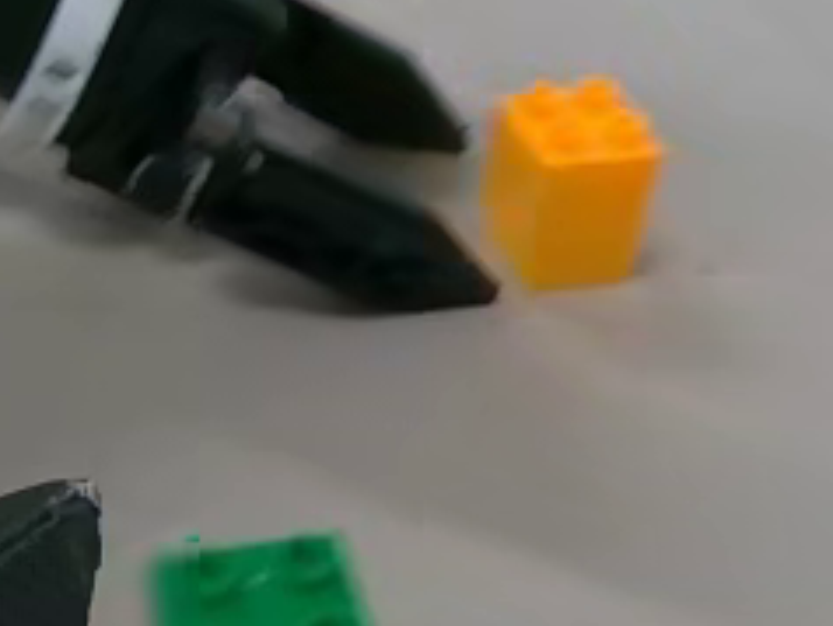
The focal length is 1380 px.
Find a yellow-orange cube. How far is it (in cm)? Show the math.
Position in the image: (575, 155)
Opposite edges: (574, 89), (574, 285)
Span in the image = 285 - 89 = 196 px
Actual span: about 4.9 cm
Depth = focal length * actual span / span in the image = 1380 * 4.9 / 196 = 34.5 cm
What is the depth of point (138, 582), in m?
0.26
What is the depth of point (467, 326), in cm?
32.4
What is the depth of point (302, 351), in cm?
30.9
